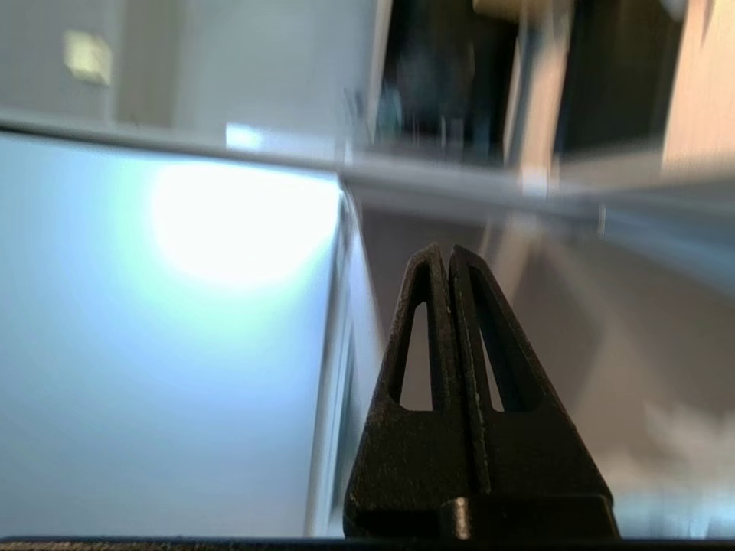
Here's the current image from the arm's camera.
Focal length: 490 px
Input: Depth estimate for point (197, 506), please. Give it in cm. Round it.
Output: Point (197, 506) sits about 72 cm away.
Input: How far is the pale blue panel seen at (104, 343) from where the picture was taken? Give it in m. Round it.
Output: 0.69 m from the camera.
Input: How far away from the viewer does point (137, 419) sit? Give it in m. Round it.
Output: Roughly 0.71 m from the viewpoint.
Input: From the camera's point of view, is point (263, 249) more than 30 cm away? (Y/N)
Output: Y
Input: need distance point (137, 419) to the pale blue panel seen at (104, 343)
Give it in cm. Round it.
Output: roughly 12 cm
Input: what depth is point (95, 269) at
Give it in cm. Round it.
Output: The camera is 68 cm from point (95, 269).
